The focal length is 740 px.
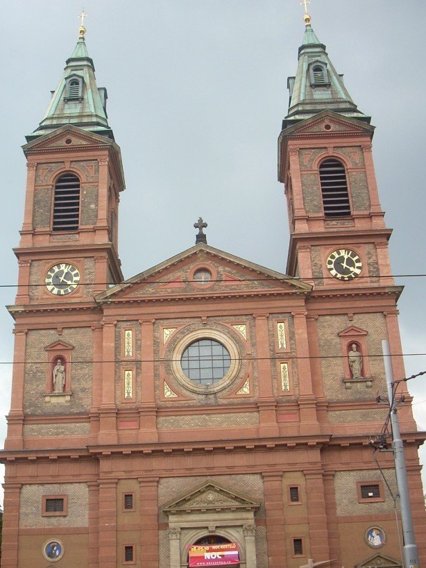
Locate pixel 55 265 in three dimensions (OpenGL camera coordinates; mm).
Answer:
(-8167, 948, -38429)

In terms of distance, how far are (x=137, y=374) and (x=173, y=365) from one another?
177 centimetres

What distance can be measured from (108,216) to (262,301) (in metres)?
10.5

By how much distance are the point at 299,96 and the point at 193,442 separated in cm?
2252

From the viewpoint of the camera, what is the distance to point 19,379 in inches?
1398

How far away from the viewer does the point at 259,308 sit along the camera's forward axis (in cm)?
3635

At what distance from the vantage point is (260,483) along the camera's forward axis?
32998 millimetres

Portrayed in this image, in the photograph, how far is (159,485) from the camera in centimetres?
3306

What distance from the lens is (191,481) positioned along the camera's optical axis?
3309cm

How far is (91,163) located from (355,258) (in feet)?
50.2

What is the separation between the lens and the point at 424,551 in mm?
31598

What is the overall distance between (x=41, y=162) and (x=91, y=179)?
311 cm

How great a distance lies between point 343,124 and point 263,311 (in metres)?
12.5

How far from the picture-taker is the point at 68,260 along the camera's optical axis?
126ft

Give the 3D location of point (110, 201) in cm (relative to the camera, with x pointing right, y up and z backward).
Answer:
(-586, 470, -4265)

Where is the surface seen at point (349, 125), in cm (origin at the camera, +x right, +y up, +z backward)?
(759, 882, -4160)

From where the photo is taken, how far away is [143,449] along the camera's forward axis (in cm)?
3327

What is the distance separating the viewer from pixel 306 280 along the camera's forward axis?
121 ft
